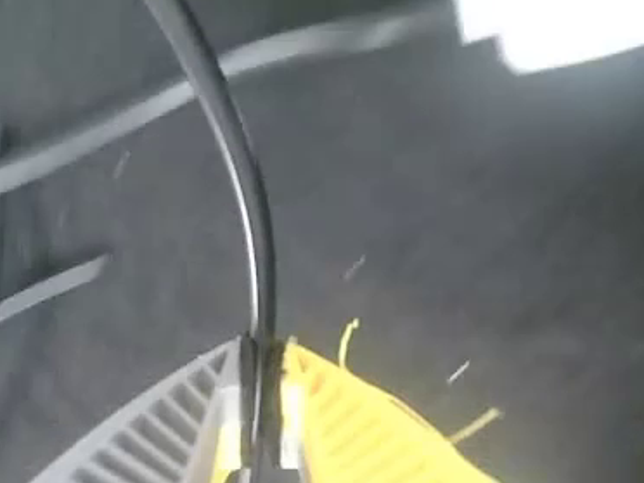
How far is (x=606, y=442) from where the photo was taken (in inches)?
8.34

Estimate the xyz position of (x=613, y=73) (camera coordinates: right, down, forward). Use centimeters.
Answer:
(6.7, -3.9, 18.2)

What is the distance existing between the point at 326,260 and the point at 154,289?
0.047 meters

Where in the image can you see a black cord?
(224, 141)

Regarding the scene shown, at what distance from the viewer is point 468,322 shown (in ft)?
0.673

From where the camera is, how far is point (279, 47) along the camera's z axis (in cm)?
18.8

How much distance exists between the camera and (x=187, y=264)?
0.678 feet

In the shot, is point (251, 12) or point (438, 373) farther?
point (438, 373)

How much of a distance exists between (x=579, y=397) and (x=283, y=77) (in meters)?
0.114

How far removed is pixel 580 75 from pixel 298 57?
0.066 meters

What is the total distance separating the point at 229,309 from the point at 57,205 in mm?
52

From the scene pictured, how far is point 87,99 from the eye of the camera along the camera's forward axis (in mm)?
196

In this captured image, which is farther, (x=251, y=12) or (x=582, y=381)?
(x=582, y=381)

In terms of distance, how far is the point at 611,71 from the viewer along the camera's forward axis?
0.182m

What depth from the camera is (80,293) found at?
0.212 m

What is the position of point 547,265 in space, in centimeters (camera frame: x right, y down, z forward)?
(5.7, 0.6, 19.8)

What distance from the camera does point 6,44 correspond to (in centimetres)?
19.4
